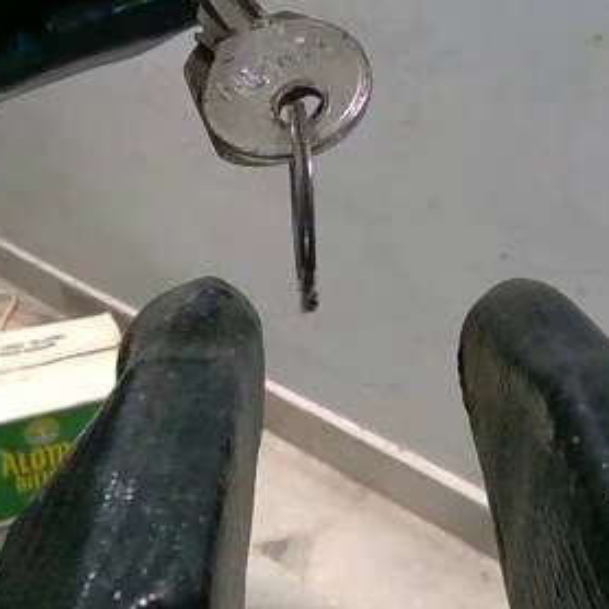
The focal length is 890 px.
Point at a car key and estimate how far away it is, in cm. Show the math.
Pixel: (281, 82)
Edges: (215, 148), (368, 63)
Span in the image = sqrt((368 - 215)^2 + (148 - 63)^2) = 175 px
Physical span: about 2.2 cm
Distance = focal length * physical span / span in the image = 890 * 2.2 / 175 = 11.2 cm
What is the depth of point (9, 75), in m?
0.123
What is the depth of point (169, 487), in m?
0.062
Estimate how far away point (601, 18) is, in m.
0.747
